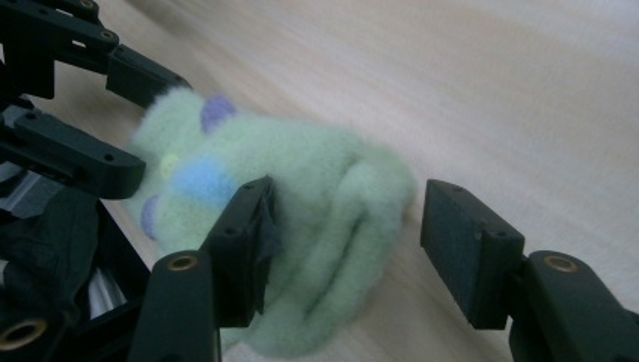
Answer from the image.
Give a pixel on any cloth, and its distance along the optical axis in millimetres. Format: JSON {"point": [302, 204], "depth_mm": 96}
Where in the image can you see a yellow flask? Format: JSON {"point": null}
Tell me the distance from the viewpoint to the point at (434, 201). Give it in millimetres. Format: JSON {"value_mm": 91}
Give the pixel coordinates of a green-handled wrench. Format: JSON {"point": null}
